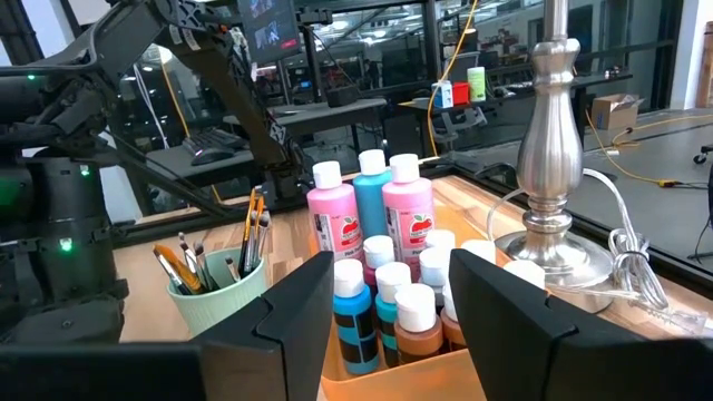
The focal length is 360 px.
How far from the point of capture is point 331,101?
4.126 ft

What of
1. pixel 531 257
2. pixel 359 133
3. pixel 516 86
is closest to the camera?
pixel 531 257

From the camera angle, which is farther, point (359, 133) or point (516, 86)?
point (359, 133)

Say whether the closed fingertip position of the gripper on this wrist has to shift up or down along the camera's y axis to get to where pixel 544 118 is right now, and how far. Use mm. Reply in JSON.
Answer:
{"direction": "up", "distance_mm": 94}

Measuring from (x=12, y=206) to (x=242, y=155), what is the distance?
883mm

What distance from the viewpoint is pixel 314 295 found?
0.077 meters

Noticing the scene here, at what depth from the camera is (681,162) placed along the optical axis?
3.069 metres

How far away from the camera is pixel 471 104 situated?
2.488m

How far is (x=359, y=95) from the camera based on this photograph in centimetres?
134.4

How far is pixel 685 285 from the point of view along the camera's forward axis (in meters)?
0.349

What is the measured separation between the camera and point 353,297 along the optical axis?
0.295 m

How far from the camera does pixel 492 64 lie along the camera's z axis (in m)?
3.580

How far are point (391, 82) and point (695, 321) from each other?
357.8 cm

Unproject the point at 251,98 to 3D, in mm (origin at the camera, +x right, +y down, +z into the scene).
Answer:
(-186, -171, 595)

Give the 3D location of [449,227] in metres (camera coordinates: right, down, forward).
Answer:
(0.115, 0.035, 0.483)

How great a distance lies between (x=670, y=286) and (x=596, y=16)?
504.2cm

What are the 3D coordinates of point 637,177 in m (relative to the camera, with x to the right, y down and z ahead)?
(2.231, -0.198, 2.908)

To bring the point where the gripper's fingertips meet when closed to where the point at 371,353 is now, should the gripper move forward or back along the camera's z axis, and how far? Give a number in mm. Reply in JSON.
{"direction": "forward", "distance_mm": 202}

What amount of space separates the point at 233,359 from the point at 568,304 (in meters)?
0.062

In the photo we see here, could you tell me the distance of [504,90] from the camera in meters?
2.589

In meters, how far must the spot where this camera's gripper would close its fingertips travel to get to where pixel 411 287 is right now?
0.147

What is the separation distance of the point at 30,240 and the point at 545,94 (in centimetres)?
44.4

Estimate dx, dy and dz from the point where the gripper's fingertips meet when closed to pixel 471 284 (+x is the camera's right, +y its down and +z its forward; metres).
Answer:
(0.016, 0.002, -0.021)

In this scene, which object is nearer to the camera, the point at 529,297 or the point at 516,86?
the point at 529,297

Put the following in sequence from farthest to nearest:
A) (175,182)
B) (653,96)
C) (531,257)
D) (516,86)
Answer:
(653,96), (516,86), (175,182), (531,257)

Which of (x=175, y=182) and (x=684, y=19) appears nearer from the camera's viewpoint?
(x=175, y=182)

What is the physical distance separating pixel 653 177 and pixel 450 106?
1835 millimetres
